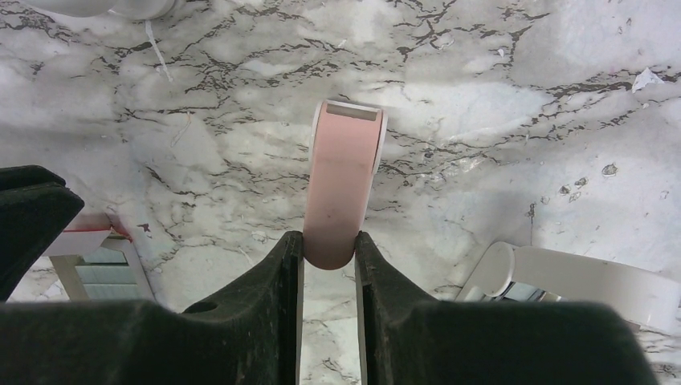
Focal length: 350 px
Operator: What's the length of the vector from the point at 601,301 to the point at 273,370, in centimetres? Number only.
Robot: 9.7
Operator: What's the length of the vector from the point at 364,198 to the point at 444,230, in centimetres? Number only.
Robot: 5.8
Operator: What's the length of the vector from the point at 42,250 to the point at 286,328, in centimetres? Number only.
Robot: 9.2
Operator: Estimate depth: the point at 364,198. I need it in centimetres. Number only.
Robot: 13.2
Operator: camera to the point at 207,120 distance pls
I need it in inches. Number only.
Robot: 6.1
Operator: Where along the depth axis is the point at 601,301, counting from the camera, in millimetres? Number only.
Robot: 104
